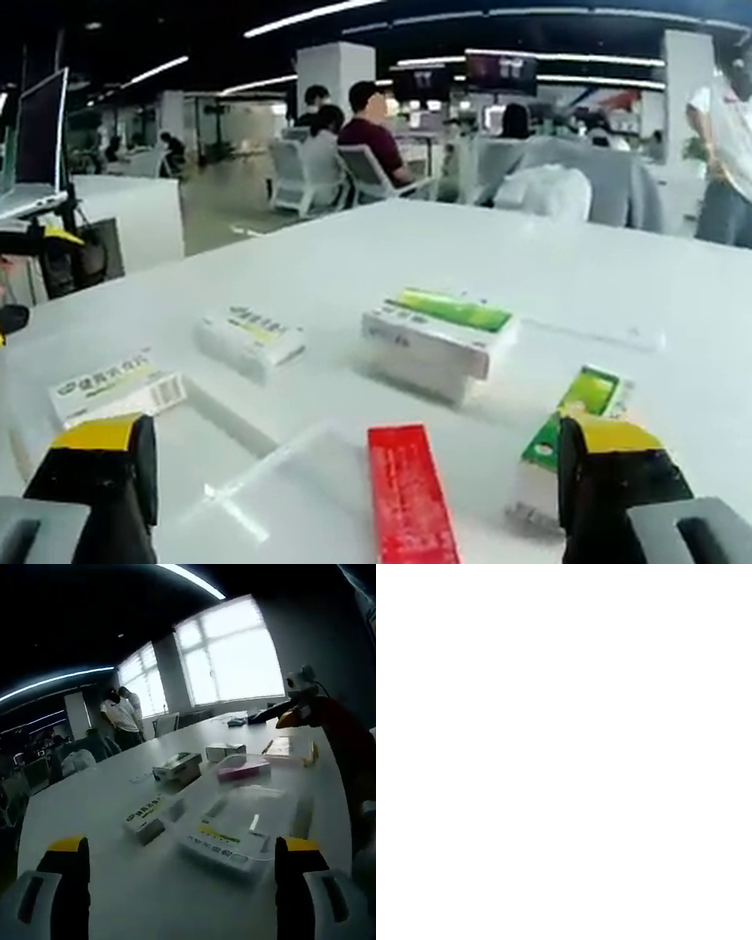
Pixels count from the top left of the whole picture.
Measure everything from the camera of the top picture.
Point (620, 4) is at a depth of 3.55 m.
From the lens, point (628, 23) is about 4.01 m away.
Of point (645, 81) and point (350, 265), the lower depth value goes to point (350, 265).
